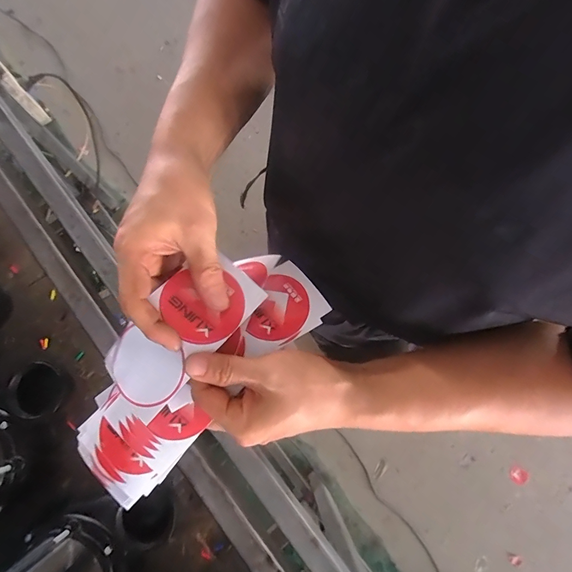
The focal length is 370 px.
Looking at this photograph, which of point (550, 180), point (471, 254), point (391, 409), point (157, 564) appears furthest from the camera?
point (157, 564)

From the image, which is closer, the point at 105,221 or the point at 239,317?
the point at 239,317

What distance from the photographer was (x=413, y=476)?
4.426 feet

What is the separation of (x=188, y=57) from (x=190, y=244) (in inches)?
7.19

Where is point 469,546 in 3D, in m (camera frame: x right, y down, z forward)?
(0.638, 0.904, 1.294)

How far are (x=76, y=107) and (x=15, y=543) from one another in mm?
1622

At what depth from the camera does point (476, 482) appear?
1.359 metres

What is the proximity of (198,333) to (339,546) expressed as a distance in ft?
2.319

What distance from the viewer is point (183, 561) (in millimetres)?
529

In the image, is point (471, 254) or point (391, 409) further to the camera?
point (391, 409)

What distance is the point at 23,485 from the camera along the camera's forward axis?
528 millimetres

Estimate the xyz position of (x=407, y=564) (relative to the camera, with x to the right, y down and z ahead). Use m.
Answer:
(0.416, 0.953, 1.276)

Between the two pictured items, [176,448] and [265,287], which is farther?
[265,287]

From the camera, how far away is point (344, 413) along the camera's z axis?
0.284 metres

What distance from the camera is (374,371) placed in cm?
31.2

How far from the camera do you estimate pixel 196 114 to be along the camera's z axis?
32.3 cm

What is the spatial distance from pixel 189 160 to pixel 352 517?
1409 millimetres

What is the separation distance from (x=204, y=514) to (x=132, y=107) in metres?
1.751

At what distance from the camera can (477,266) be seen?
0.701ft

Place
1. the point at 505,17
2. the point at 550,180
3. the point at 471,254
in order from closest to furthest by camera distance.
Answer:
the point at 505,17 → the point at 550,180 → the point at 471,254

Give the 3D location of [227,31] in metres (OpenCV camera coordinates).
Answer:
(-0.054, -0.236, 0.346)

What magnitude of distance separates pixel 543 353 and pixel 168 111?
36.9 centimetres

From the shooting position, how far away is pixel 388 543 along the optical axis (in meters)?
1.284
